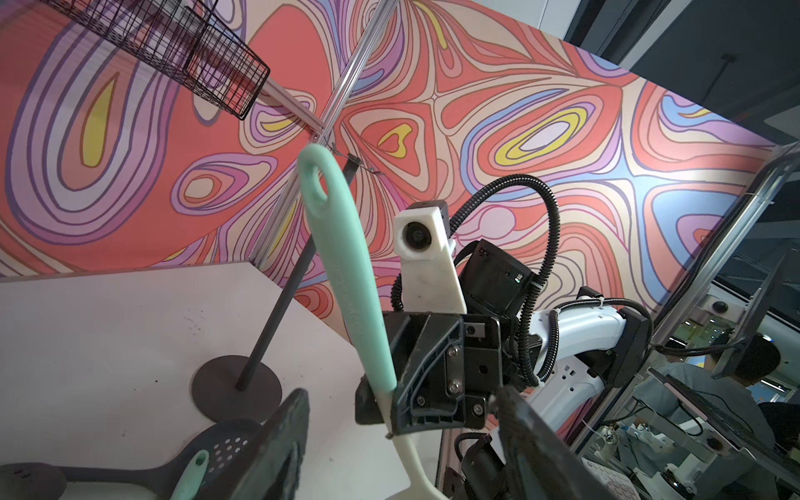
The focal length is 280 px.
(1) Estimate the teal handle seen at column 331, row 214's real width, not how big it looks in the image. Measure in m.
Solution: About 0.018 meters across.
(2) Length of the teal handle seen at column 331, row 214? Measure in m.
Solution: I'd say 0.111 meters.
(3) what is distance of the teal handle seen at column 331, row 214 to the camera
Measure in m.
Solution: That's 0.098 meters.
